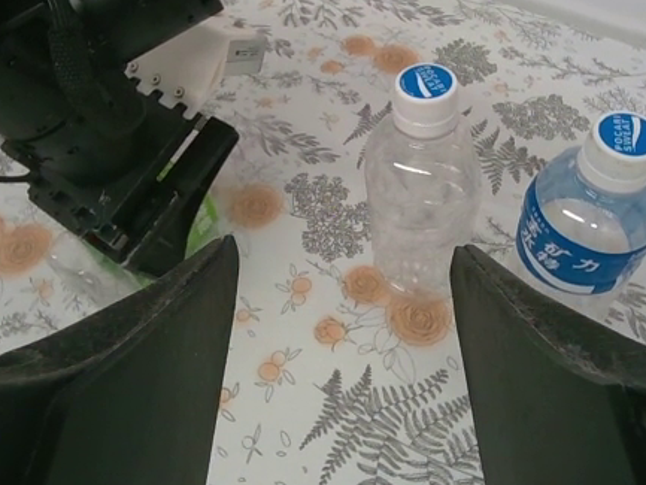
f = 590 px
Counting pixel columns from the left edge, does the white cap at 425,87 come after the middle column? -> yes
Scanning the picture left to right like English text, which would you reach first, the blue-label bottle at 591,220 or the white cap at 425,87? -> the white cap
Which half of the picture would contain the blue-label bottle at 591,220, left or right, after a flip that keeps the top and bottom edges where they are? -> left
